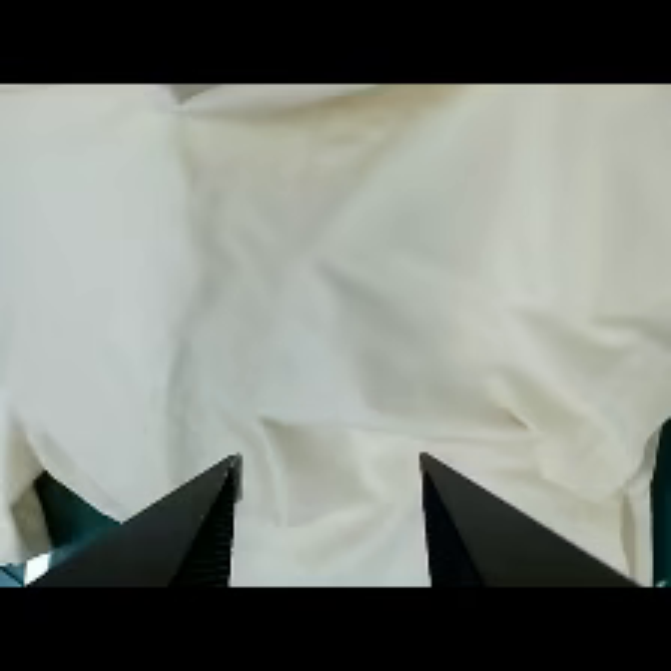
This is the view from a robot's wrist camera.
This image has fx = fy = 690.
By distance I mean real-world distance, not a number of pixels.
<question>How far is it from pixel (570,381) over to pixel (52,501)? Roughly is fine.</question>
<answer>The distance is about 41 cm.</answer>
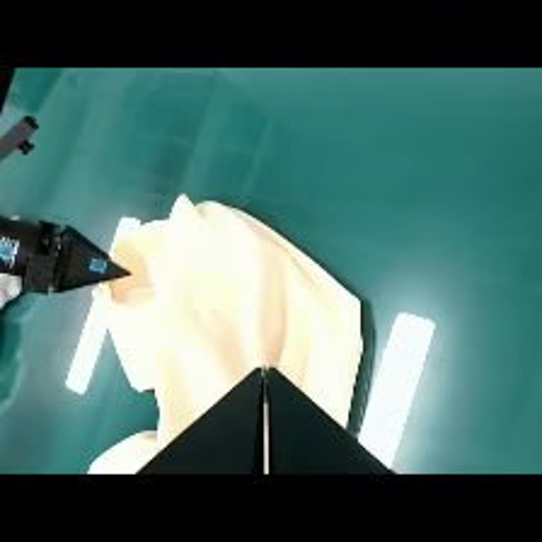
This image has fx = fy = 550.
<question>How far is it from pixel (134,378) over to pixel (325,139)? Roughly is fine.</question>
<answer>The distance is about 33 cm.</answer>
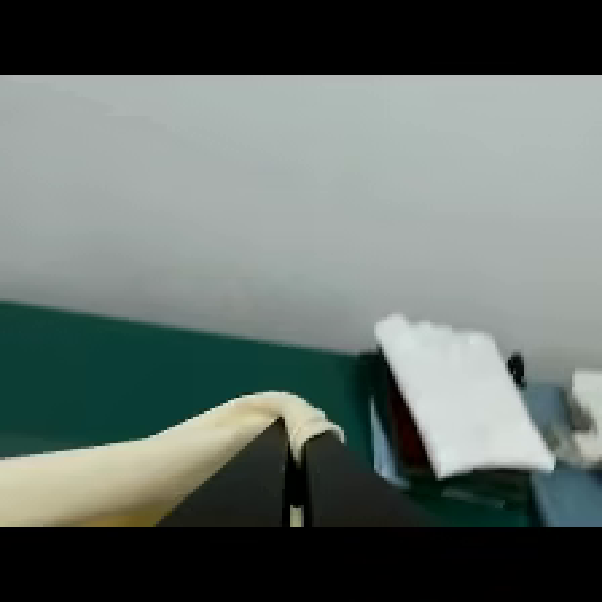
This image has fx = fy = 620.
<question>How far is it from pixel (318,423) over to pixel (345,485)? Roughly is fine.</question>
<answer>The distance is about 4 cm.</answer>
